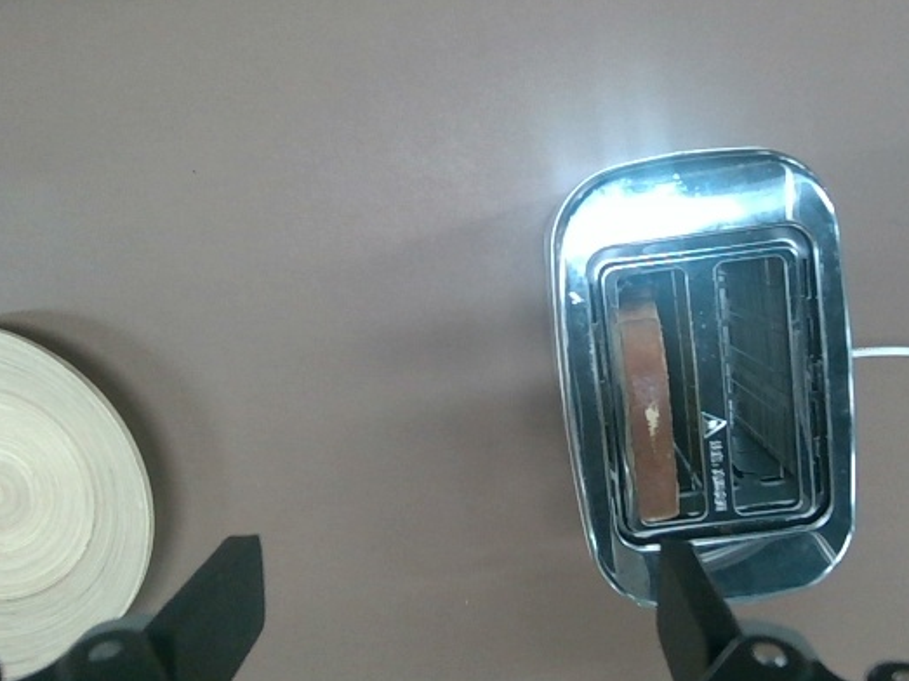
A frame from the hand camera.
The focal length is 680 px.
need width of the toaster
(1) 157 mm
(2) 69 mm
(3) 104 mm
1
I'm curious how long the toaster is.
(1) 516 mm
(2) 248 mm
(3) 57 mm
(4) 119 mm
2
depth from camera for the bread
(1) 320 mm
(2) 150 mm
1
